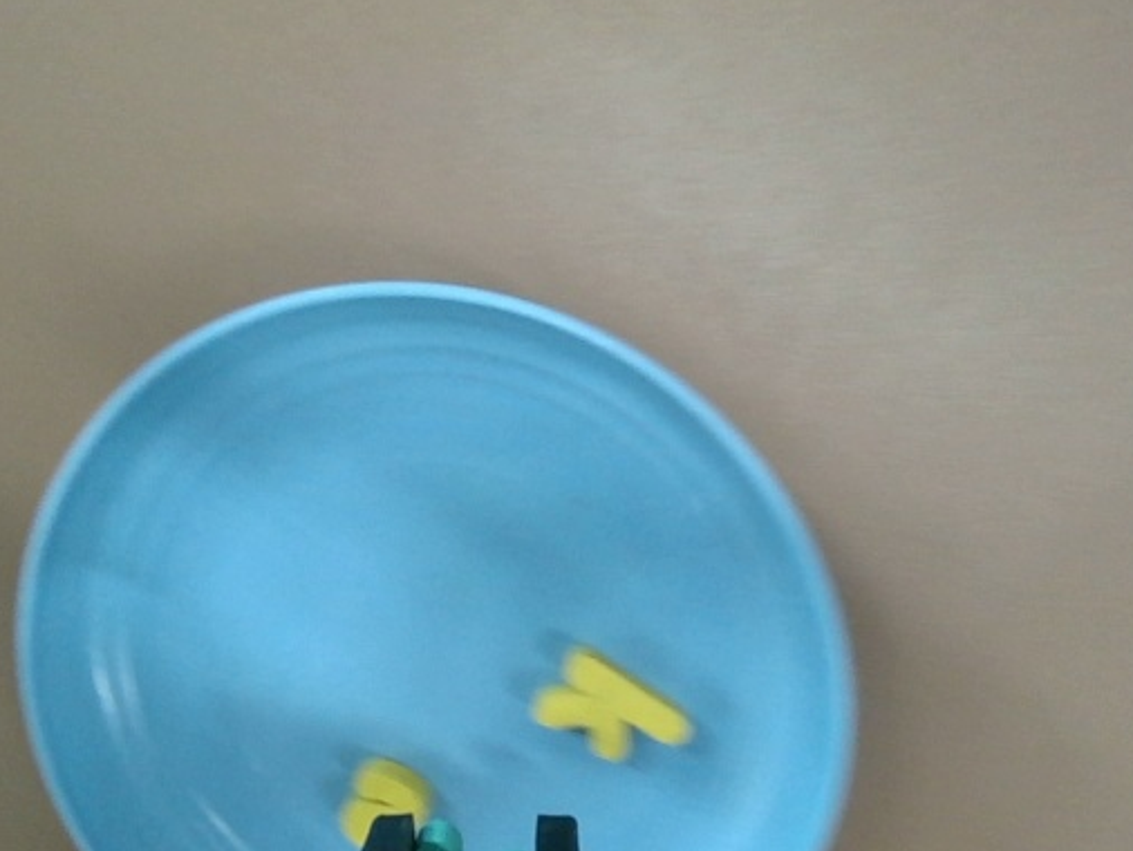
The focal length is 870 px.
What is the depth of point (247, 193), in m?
0.204
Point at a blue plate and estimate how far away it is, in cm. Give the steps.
Position in the image: (336, 534)
Opposite edges: (18, 626), (838, 614)
Size in pixels = √((838 - 18)² + (626 - 614)²) = 820 px
Physical size ≈ 19.2 cm
Distance from the camera = focal length × physical size / size in pixels = 870 × 19.2 / 820 = 20.4 cm
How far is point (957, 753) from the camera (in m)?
0.215
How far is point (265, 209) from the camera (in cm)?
20.5
